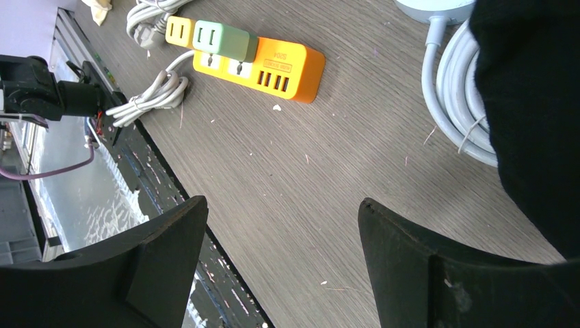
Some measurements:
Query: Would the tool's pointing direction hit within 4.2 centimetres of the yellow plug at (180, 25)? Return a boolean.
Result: False
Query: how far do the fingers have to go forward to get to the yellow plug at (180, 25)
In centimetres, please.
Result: 20.4 centimetres.
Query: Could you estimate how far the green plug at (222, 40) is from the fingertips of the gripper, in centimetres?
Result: 16.9 centimetres.
